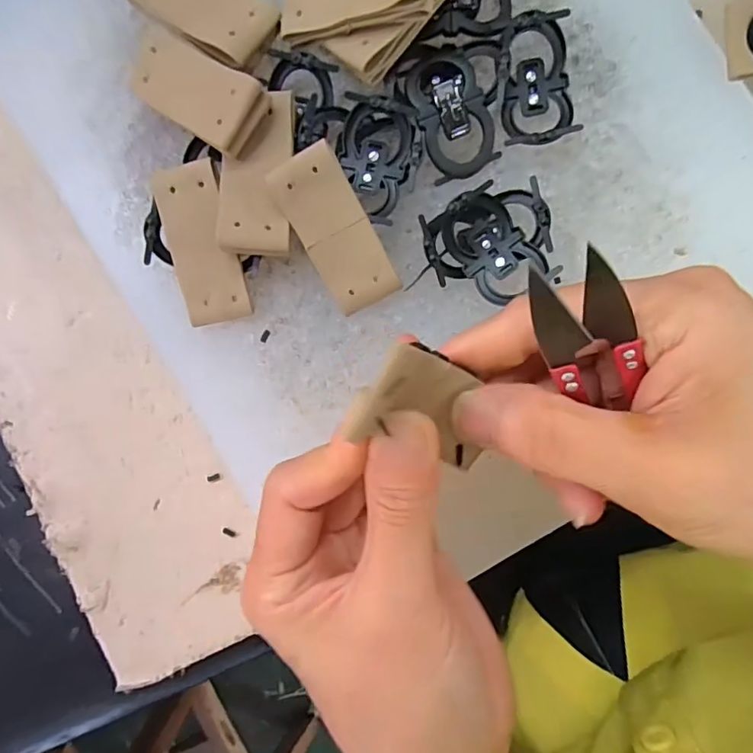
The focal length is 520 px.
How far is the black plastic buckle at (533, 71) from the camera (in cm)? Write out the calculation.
Endpoints: (529, 10), (544, 144)
Physical size ≈ 5.2 cm
Apparent size = sqrt((544 - 529)^2 + (144 - 10)^2) = 135 px
Distance from the camera = focal length * physical size / apparent size = 520 * 5.2 / 135 = 20.0 cm
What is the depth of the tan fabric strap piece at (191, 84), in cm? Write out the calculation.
Endpoints: (140, 49), (258, 125)
Physical size ≈ 5.5 cm
Apparent size = sqrt((258 - 140)^2 + (125 - 49)^2) = 140 px
Distance from the camera = focal length * physical size / apparent size = 520 * 5.5 / 140 = 20.4 cm
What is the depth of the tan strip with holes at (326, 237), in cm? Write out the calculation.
Endpoints: (293, 155), (371, 304)
Physical size ≈ 6.5 cm
Apparent size = sqrt((371 - 293)^2 + (304 - 155)^2) = 168 px
Distance from the camera = focal length * physical size / apparent size = 520 * 6.5 / 168 = 20.1 cm
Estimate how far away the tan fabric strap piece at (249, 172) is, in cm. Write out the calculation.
Endpoints: (269, 92), (262, 255)
Physical size ≈ 6.2 cm
Apparent size = sqrt((269 - 262)^2 + (255 - 92)^2) = 163 px
Distance from the camera = focal length * physical size / apparent size = 520 * 6.2 / 163 = 19.8 cm
